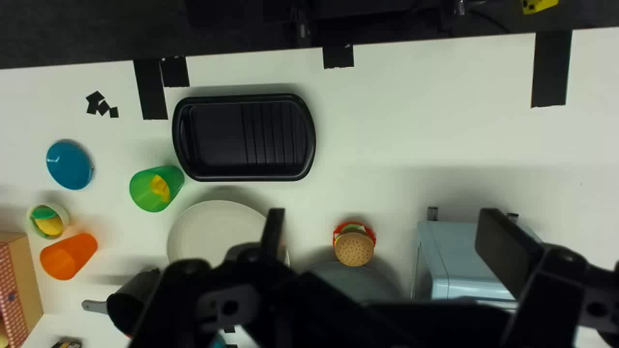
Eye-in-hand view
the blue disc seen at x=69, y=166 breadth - 3.8 inches
